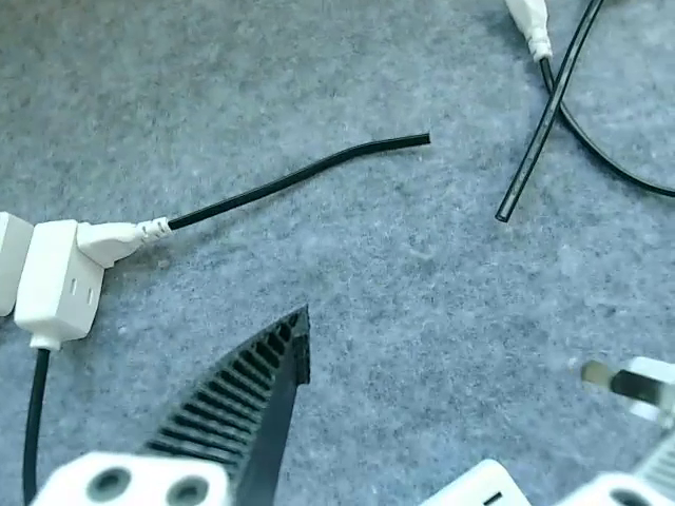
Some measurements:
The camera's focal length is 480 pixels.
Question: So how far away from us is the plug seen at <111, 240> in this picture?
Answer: About 22 centimeters.

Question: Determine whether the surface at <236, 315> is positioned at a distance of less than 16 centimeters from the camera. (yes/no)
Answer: No.

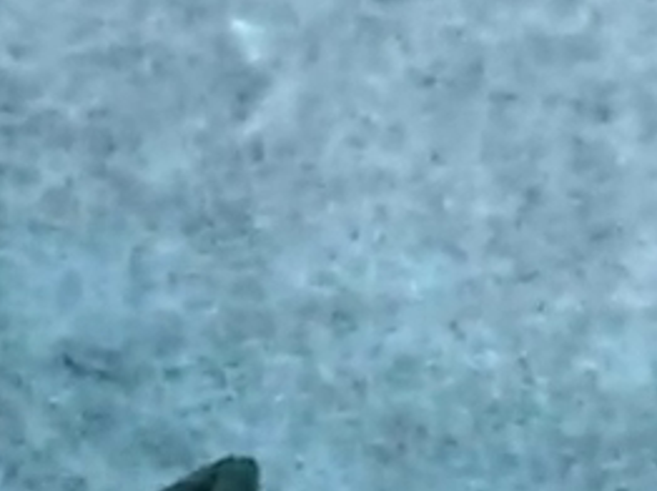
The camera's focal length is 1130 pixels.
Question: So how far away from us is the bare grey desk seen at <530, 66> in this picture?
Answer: About 12 centimeters.

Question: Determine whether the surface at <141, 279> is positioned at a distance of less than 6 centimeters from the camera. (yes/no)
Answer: No.

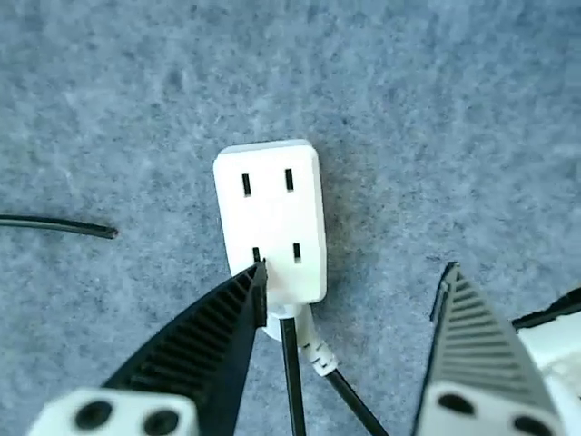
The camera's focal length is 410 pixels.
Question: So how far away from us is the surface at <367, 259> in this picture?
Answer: About 15 centimeters.

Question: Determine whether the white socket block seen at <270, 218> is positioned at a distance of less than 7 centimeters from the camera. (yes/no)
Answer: No.

